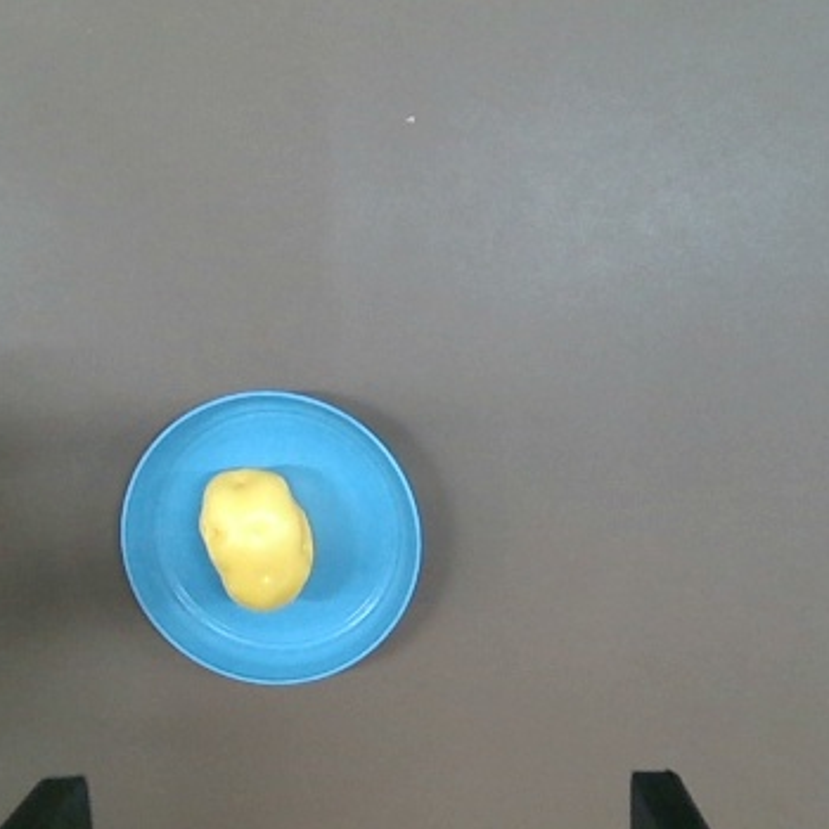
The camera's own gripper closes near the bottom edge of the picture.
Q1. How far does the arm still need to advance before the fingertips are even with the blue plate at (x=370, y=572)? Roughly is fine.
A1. Ignoring sideways offset, the blue plate at (x=370, y=572) is ahead of the fingertips along the gripper's axis by 44 cm.

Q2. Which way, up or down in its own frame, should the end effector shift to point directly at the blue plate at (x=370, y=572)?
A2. In the gripper's frame, pointing straight at the blue plate at (x=370, y=572) requires the gripper to move down.

